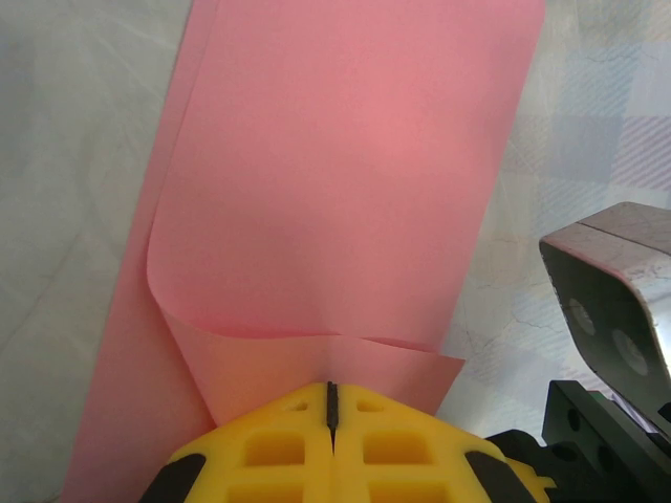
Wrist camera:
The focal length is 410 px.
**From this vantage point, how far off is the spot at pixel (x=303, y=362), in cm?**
About 8.7 cm from the camera.

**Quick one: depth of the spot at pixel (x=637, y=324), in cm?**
I'd say 7.6 cm.

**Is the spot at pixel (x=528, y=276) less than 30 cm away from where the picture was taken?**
Yes

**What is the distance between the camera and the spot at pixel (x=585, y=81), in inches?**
Its depth is about 6.8 in.

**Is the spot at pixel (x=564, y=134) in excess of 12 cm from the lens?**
Yes

